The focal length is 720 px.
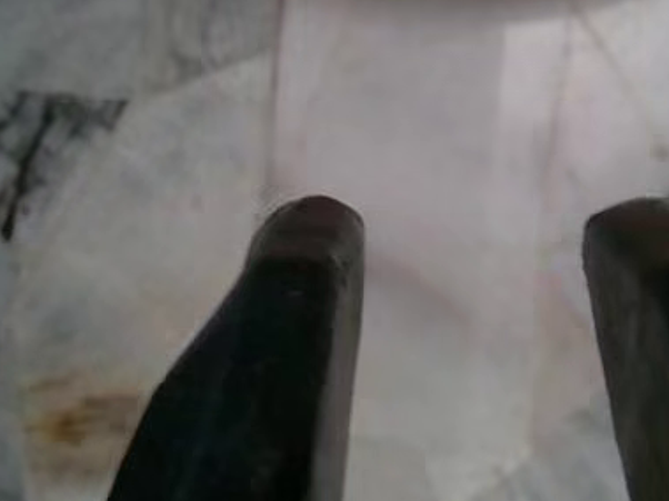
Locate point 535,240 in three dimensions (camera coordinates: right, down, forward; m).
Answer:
(0.177, -0.009, 0.617)

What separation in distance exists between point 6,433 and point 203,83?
46.0 centimetres

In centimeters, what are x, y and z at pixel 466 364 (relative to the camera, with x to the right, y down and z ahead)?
(12.1, 10.2, 65.2)

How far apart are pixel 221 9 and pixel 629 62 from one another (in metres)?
0.377

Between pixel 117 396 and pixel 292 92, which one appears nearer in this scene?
pixel 292 92

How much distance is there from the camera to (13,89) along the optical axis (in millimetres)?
765

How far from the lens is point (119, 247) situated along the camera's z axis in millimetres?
752

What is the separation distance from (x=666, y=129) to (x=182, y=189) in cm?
45.2

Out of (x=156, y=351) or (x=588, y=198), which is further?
(x=156, y=351)

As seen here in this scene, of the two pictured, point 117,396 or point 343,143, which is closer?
point 343,143

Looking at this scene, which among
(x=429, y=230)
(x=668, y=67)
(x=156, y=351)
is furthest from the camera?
(x=156, y=351)

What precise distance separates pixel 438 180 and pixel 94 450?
475 millimetres

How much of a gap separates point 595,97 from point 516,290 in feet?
0.597

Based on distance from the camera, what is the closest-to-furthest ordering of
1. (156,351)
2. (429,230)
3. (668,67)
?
(668,67)
(429,230)
(156,351)

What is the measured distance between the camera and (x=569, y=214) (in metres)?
0.604

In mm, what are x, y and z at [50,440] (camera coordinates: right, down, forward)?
(-303, 202, 839)

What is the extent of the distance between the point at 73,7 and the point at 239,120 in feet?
0.684

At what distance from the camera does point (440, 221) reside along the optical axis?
25.24 inches

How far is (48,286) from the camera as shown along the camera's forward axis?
2.599ft

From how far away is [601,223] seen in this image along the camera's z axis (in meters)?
0.092

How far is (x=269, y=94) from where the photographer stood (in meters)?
0.674

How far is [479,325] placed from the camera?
0.643m

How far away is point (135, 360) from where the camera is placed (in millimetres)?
771
